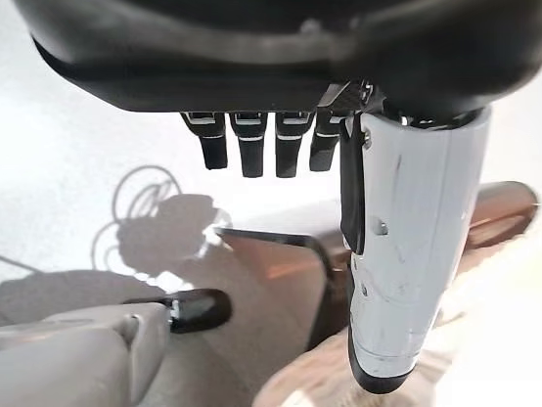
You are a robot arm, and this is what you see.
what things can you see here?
there's a black and white robot hand, another grey and black robotic part at the lower left, a dark-edged angled object, a blurry brownish object behind the thumb, and shadows on a pale surface.
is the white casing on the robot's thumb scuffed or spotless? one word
scuffed
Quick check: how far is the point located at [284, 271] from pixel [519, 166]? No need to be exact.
91 cm.
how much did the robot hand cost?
i can't tell what it cost from a photo.
